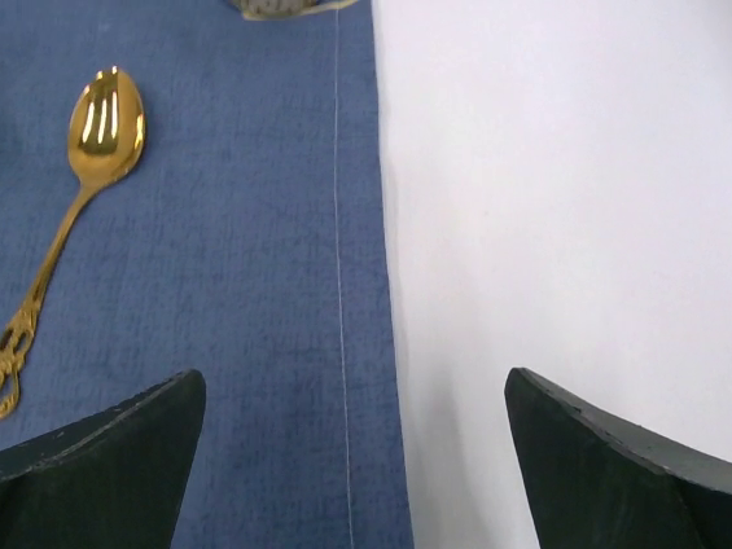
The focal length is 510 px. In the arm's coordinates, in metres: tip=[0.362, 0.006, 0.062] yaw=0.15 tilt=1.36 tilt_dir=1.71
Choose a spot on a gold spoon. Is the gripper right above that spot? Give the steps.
Gold spoon: pixel (106, 128)
Where the gripper would land: (350, 423)
Offset right in the image ~ -0.110 m
Offset up in the image ~ 0.124 m
Image right, in the arm's axes = (cos(yaw), sin(yaw)) = (cos(0.15), sin(0.15)) = (0.989, 0.149)
Image up, in the arm's axes = (-sin(yaw), cos(yaw)) = (-0.149, 0.989)
Move = offset right * image right + offset up * image up = -0.110 * (0.989, 0.149) + 0.124 * (-0.149, 0.989) = (-0.127, 0.106) m
Target = tip + move = (0.362, 0.006) + (-0.127, 0.106) = (0.235, 0.112) m
Length of the move = sqrt((-0.127)**2 + 0.106**2) = 0.165 m
Lined up (within 0.02 m)? 0.165 >= 0.02, so no
